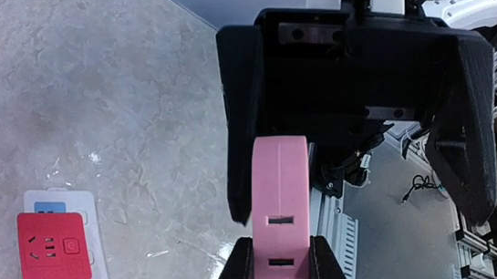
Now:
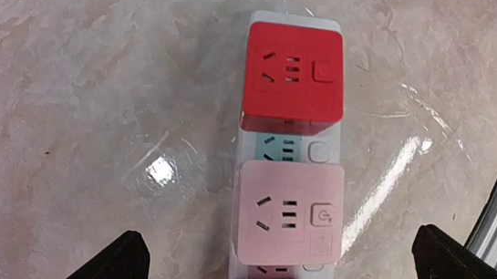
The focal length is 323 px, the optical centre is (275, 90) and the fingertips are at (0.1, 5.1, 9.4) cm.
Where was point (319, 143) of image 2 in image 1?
out of view
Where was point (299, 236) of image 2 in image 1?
out of view
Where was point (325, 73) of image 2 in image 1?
[72, 247]
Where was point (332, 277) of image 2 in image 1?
out of view
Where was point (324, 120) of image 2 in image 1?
out of view
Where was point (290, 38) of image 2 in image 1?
[44, 224]
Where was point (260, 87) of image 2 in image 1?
[30, 264]
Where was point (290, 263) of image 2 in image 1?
out of view
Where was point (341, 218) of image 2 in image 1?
out of view
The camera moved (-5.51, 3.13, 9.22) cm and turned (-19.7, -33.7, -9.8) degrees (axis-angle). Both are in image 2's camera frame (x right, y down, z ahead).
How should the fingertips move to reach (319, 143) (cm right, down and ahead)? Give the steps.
In image 1: out of view, so can't triangulate
Depth by eye ≈ 23.9 cm
Right of the camera = (x − centre x) × depth / focal length = (319 − 275) × 23.9 / 323 = 3.3 cm
Down from the camera = (y − centre y) × depth / focal length = (143 − 90) × 23.9 / 323 = 3.9 cm
Offset = (right, down, depth) − fingertips = (3.3, 3.9, 23.9) − (0.1, 5.1, 9.4) = (3.2, -1.2, 14.5) cm
Is that point where the fingertips would close? no
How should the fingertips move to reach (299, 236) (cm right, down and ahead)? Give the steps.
In image 1: out of view, so can't triangulate
Depth by eye ≈ 16.3 cm
Right of the camera ≈ 1.3 cm
Down from the camera ≈ 8.0 cm
Offset = (right, down, depth) − fingertips = (1.3, 8.0, 16.3) − (0.1, 5.1, 9.4) = (1.2, 2.9, 6.9) cm
Is that point where the fingertips would close? no
